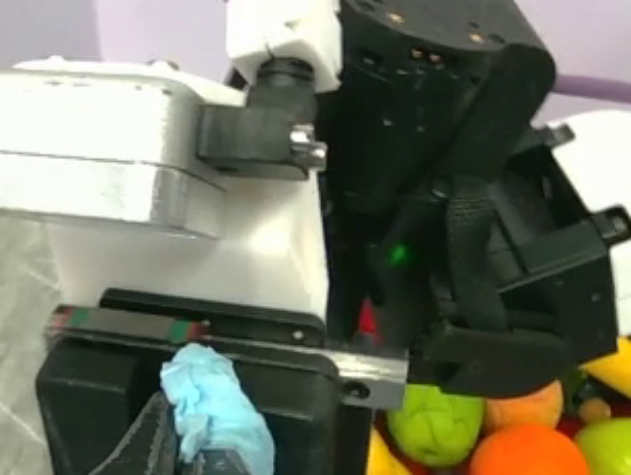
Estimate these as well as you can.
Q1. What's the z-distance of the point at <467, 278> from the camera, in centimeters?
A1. approximately 24.2 centimeters

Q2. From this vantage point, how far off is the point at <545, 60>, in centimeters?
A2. approximately 21.1 centimeters

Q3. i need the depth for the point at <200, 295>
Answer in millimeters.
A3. approximately 169 millimeters

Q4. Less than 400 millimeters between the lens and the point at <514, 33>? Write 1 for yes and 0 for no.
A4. 1

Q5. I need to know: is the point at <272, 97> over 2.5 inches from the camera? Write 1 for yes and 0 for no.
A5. 1

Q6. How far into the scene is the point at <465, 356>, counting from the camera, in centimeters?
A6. approximately 25.0 centimeters

